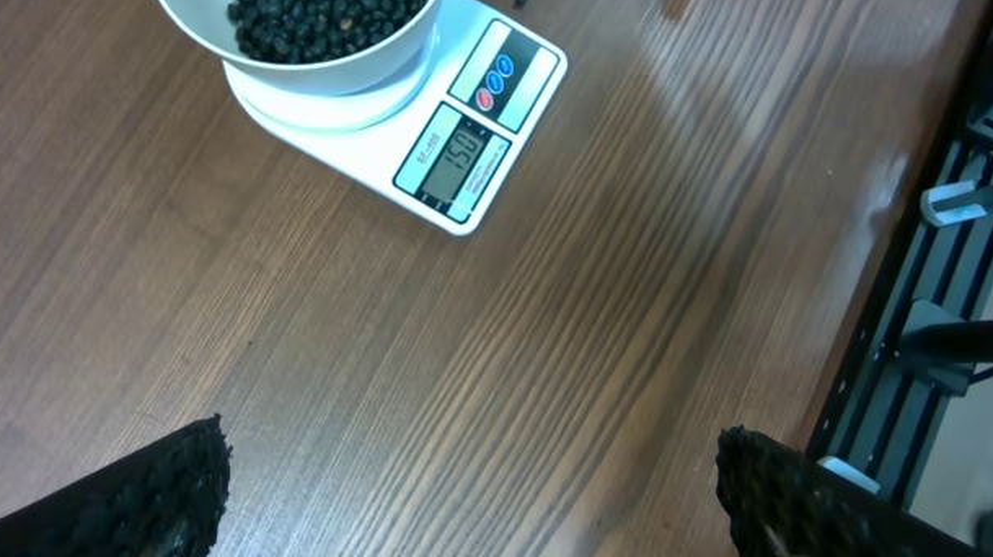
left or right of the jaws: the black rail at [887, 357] right
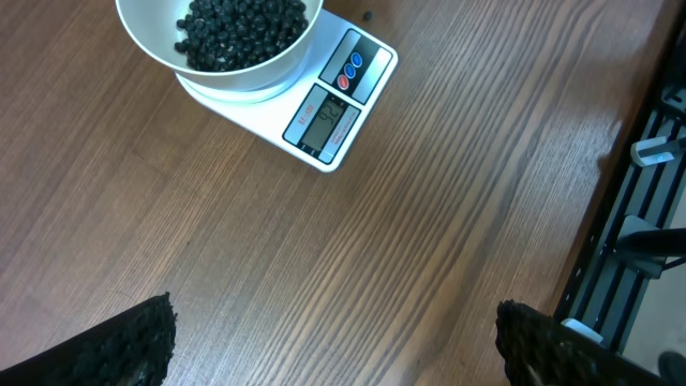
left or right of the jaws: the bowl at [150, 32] left
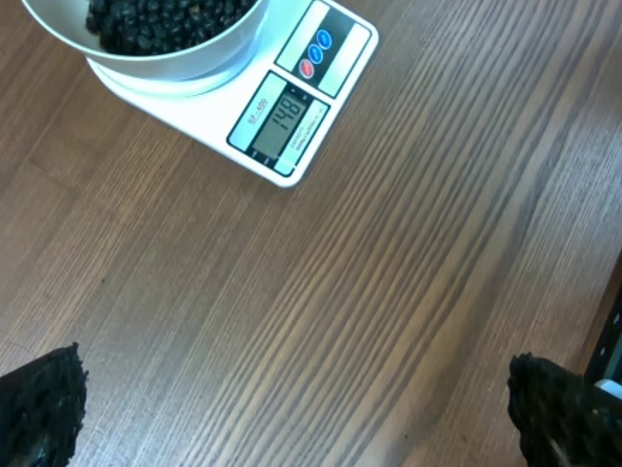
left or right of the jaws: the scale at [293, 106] left
